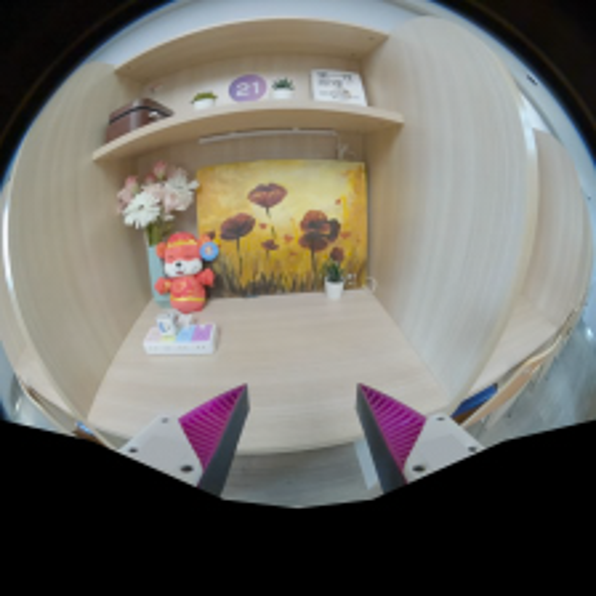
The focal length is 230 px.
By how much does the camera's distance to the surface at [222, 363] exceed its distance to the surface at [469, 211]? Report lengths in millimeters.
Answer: 192 mm behind.
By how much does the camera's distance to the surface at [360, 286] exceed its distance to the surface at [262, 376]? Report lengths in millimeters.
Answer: 290 mm behind.
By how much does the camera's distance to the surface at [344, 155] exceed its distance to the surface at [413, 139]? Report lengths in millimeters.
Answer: 247 mm behind.
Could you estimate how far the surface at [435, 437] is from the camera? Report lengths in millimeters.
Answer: It's about 75 mm away.
